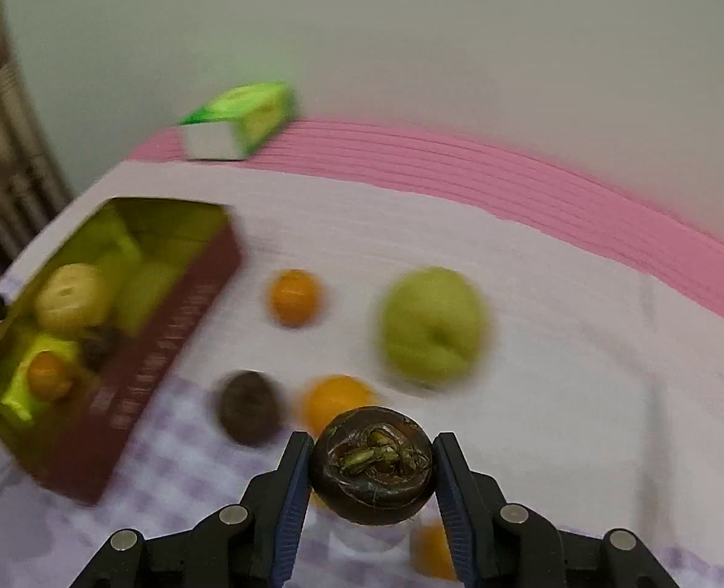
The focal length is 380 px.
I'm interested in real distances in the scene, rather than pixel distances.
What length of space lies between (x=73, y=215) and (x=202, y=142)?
0.210m

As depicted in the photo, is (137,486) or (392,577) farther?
(137,486)

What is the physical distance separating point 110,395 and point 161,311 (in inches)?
2.50

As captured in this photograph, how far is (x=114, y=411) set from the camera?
188mm

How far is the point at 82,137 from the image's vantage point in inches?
27.81

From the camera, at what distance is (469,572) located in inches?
2.38

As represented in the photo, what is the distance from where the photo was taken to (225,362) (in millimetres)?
237

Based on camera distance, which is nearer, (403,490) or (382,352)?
(403,490)

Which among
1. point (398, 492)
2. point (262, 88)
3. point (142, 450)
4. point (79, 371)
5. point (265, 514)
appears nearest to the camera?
point (265, 514)

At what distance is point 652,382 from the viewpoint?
20.6 centimetres

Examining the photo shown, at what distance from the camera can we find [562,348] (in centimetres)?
23.2

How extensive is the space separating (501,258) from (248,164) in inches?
12.03

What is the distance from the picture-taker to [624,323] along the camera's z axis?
0.244 meters

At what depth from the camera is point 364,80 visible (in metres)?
0.425

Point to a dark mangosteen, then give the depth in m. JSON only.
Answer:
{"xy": [372, 467], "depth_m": 0.098}

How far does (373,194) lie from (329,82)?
8.38 inches

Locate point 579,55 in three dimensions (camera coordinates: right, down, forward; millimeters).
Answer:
(223, -265, 292)

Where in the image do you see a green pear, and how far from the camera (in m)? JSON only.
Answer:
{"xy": [433, 324], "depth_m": 0.189}

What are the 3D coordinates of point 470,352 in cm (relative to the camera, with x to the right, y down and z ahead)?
(5.9, 3.1, 19.7)
